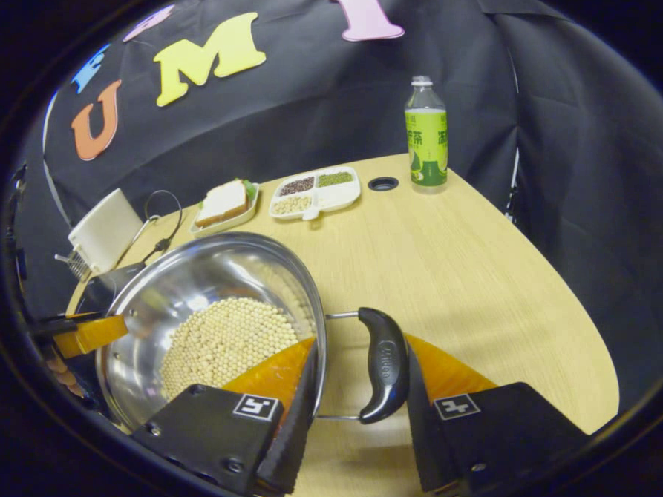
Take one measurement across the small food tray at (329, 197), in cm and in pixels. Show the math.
True size: about 16.9 cm
Opposite edges: (269, 206), (359, 182)
Size in the image = sqrt((359 - 269)^2 + (206 - 182)^2) = 93 px
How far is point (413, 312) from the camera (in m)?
0.207
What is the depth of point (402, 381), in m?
0.093
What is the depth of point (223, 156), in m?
0.583
